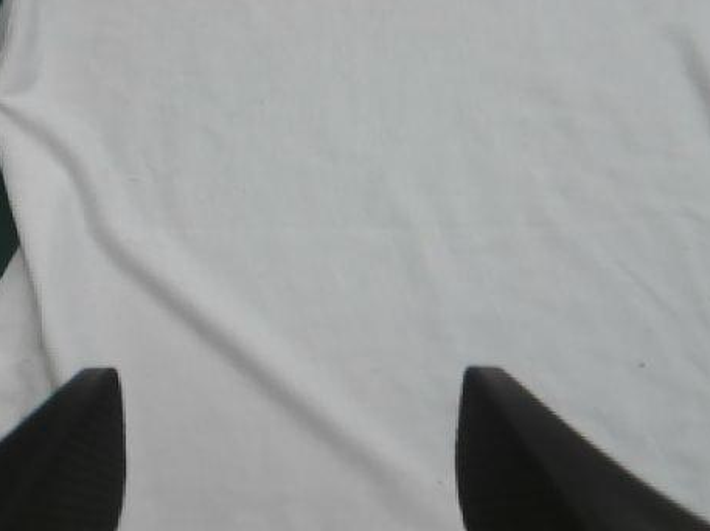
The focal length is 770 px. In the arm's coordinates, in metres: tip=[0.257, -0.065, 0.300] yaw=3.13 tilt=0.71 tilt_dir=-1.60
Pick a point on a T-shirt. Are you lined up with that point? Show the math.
T-shirt: at (389, 165)
Going straight down, the gripper lands at: (290, 470)
Gap right in the image: about 0.053 m
Gap up in the image: about 0.142 m
Image right, in the arm's axes = (cos(yaw), sin(yaw)) = (cos(3.13), sin(3.13)) = (-1.000, 0.012)
Image up, in the arm's axes = (-sin(yaw), cos(yaw)) = (-0.012, -1.000)
Move = gap right * image right + gap up * image up = 0.053 * (-1.000, 0.012) + 0.142 * (-0.012, -1.000) = (-0.055, -0.141) m
Goal = tip + move = (0.257, -0.065) + (-0.055, -0.141) = (0.202, -0.206) m
Distance to move = sqrt((-0.055)^2 + (-0.141)^2) = 0.151 m
Lined up (within 0.02 m)? 0.151 >= 0.02, so no
